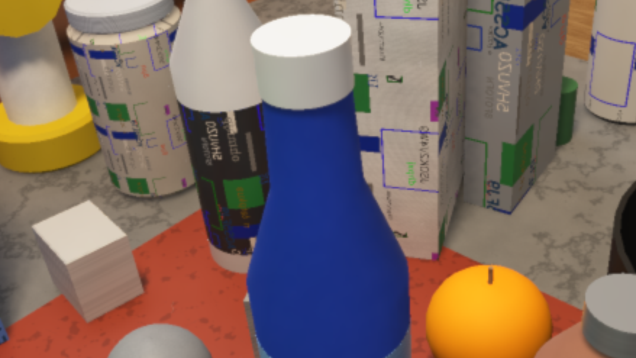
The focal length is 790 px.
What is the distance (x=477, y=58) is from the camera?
489mm

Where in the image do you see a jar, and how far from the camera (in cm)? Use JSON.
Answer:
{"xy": [132, 81], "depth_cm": 53.6}

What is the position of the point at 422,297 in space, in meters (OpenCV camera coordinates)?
(0.064, 0.072, 0.473)

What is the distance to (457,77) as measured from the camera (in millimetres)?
498

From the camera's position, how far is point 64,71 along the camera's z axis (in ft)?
2.091

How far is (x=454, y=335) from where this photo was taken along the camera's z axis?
0.383 meters

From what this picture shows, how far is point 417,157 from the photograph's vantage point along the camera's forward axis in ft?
1.512

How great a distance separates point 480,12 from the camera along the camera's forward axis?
1.549 ft

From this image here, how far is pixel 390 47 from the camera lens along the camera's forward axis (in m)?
0.427

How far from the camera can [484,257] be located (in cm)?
50.3
